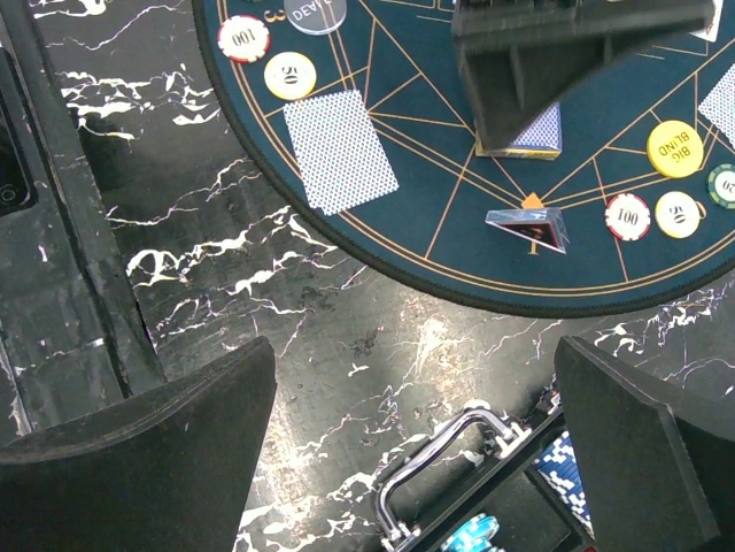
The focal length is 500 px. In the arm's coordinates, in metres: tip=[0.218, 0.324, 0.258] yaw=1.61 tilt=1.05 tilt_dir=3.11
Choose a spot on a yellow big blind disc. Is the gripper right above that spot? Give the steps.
Yellow big blind disc: at (674, 146)
Going straight down, the gripper lands at: (379, 357)
Error right in the image ≈ 0.253 m
Error up in the image ≈ 0.177 m
Image right, in the arm's axes = (cos(yaw), sin(yaw)) = (cos(1.61), sin(1.61)) = (-0.039, 0.999)
Image up, in the arm's axes = (-sin(yaw), cos(yaw)) = (-0.999, -0.039)
Move = error right × image right + error up × image up = 0.253 × (-0.039, 0.999) + 0.177 × (-0.999, -0.039) = (-0.187, 0.246) m
Target = tip + move = (0.218, 0.324) + (-0.187, 0.246) = (0.031, 0.570) m
Length of the move = √((-0.187)² + 0.246²) = 0.309 m
Lined up (within 0.02 m)? 0.309 ≥ 0.02, so no
